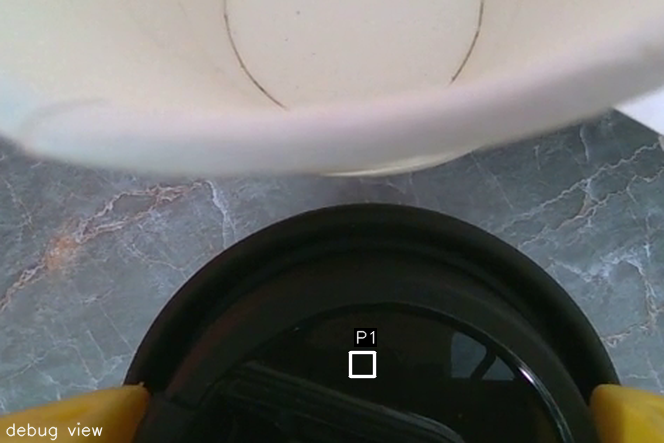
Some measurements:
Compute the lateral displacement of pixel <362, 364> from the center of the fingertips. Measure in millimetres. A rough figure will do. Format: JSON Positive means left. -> {"left_mm": 1}
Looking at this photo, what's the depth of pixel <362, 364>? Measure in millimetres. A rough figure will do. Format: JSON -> {"estimate_mm": 84}
